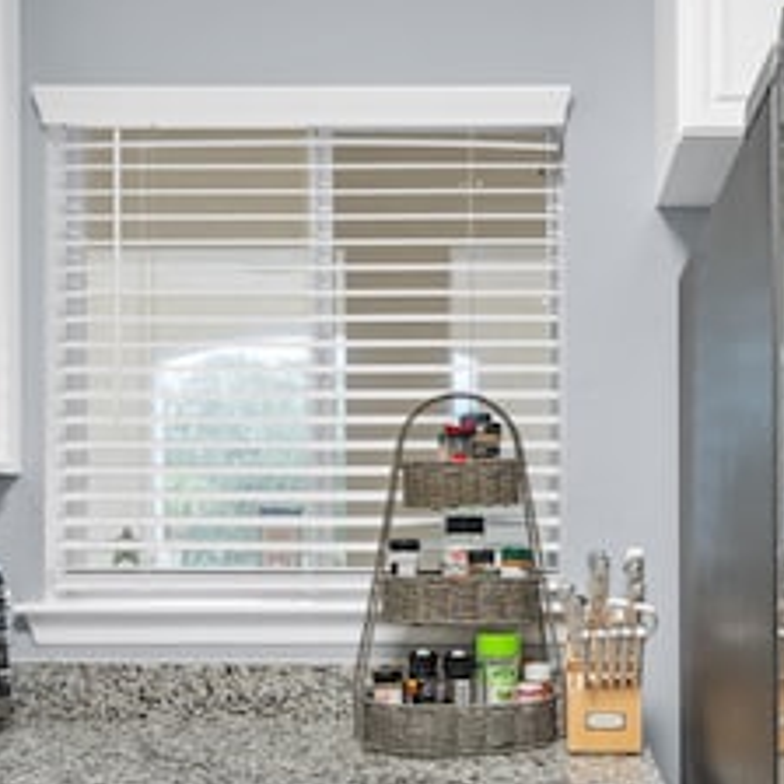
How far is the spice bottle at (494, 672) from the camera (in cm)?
189.1
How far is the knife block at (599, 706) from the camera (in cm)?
182.0
